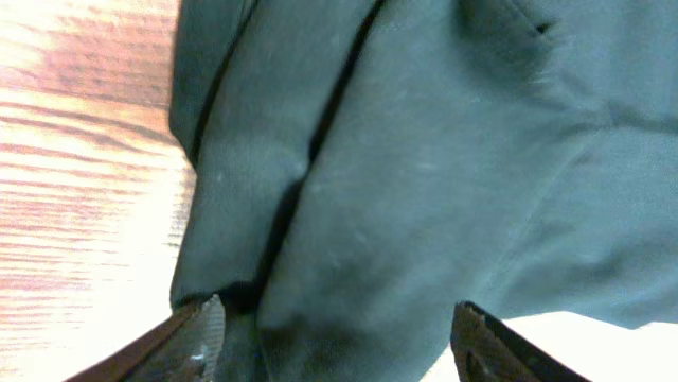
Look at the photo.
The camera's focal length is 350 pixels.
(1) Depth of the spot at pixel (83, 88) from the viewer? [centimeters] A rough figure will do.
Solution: 12 centimeters
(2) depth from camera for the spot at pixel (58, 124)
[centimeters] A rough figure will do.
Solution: 12 centimeters
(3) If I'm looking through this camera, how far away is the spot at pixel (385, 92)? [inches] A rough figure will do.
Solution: 5 inches
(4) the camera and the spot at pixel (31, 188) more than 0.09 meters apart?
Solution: yes
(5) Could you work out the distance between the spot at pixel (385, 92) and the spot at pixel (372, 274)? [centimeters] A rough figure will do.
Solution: 7 centimeters
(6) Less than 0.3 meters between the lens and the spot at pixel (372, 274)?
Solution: yes
